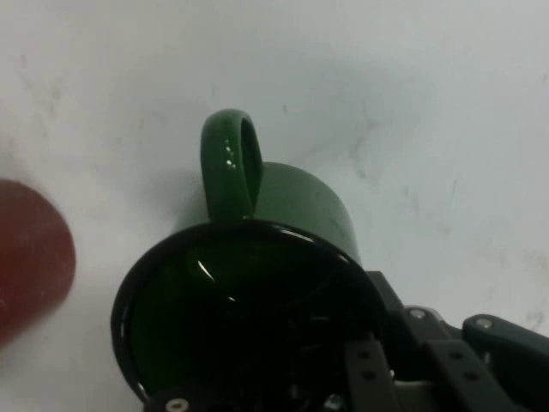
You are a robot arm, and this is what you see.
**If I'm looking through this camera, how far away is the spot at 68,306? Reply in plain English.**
The spot at 68,306 sits 30.9 cm from the camera.

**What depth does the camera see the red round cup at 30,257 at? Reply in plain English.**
Judging by eye, the red round cup at 30,257 is 25.9 cm from the camera.

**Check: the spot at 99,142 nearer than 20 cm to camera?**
no

